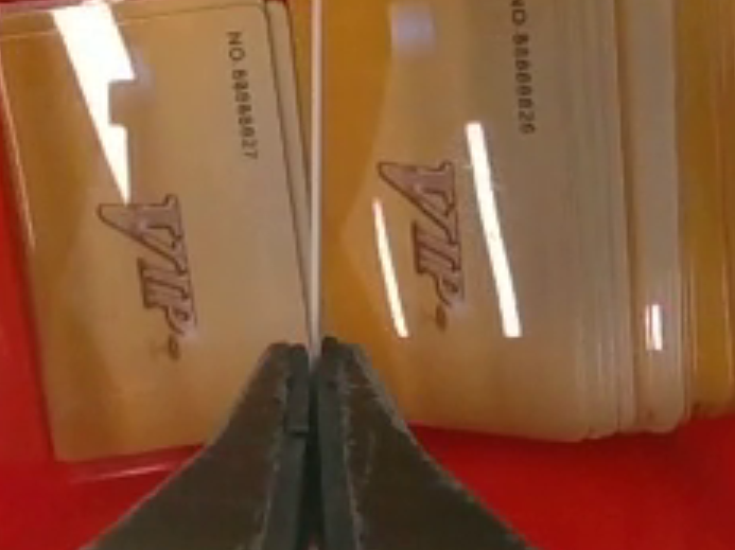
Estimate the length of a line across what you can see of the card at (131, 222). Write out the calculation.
True size ~ 5.2 cm
Edges: (24, 236), (292, 201)
Size in the image = sqrt((292 - 24)**2 + (236 - 201)**2) = 270 px
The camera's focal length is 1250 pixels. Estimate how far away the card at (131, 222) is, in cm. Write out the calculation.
Depth = focal length * true size / size in the image = 1250 * 5.2 / 270 = 24.1 cm
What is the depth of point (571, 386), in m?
0.231
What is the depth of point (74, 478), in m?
0.247
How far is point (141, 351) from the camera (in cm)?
24.6
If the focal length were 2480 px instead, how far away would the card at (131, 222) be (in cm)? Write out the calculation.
Depth = focal length * true size / size in the image = 2480 * 5.2 / 270 = 47.8 cm
